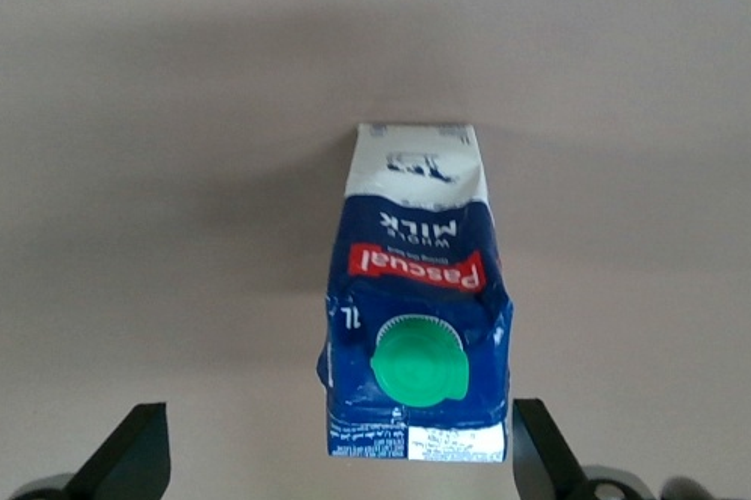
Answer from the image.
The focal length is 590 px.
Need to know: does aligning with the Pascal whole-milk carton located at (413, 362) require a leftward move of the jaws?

no

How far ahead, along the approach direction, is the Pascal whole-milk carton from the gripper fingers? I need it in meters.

That'd be 0.045 meters.

